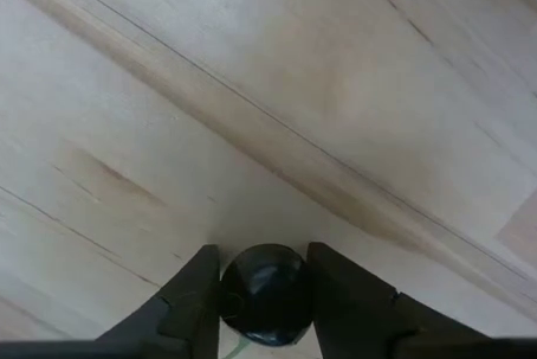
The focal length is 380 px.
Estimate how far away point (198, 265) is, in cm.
9.0
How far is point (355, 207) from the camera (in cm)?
9.7
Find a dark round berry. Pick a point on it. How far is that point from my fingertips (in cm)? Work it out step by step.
Where the fingertips would meet: pixel (264, 258), depth ~ 10.9 cm
Dark round berry: pixel (264, 292), depth ~ 9.3 cm
Forward = object depth - fingertip depth = 9.3 - 10.9 = -1.6 cm
Right of the fingertips ~ -0.1 cm
Down from the fingertips ~ 0.5 cm
Total distance = sqrt(forward**2 + right**2 + down**2) = sqrt((-1.6)**2 + (-0.1)**2 + 0.5**2) = 1.7 cm
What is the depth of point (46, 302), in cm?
10.4
